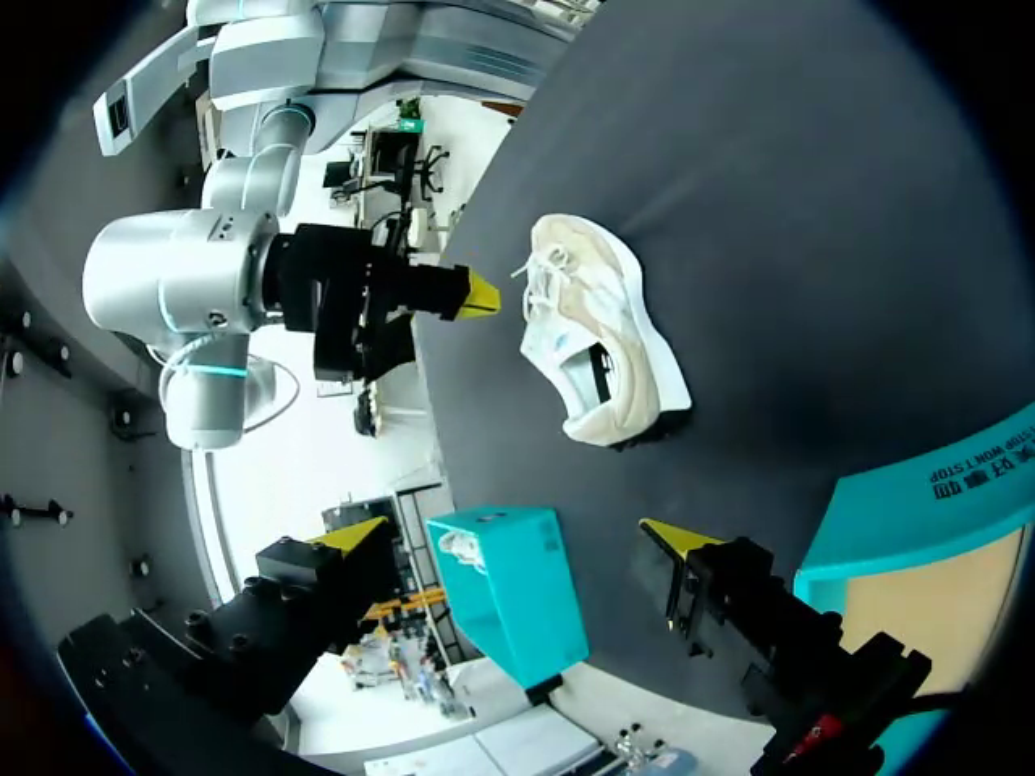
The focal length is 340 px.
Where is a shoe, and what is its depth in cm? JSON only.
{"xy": [608, 348], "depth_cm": 28.8}
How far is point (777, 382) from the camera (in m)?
0.221
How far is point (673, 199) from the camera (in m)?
0.274
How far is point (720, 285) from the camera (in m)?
0.255
